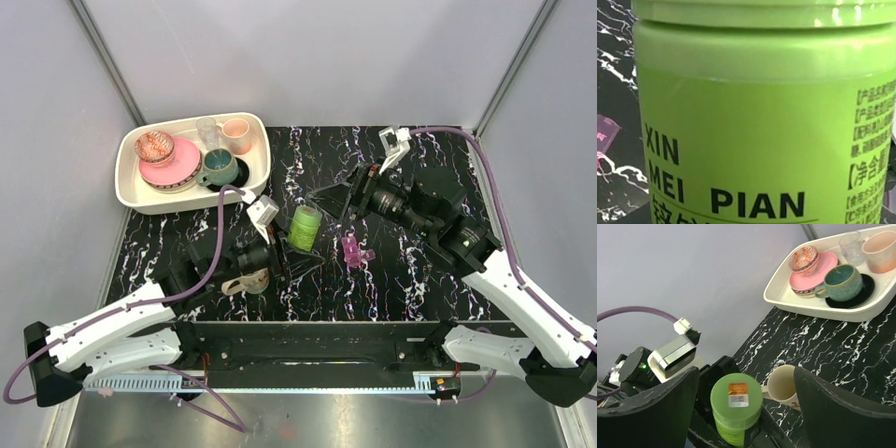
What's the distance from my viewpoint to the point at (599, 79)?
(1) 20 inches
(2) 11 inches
1
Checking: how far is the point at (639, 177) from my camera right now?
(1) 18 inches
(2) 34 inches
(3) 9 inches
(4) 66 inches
1
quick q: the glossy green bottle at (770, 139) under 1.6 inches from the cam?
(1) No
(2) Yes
1
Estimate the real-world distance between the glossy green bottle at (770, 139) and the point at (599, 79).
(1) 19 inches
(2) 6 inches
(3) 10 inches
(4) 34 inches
1
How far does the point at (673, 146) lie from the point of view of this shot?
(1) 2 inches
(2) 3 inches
2
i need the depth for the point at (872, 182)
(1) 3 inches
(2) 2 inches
1
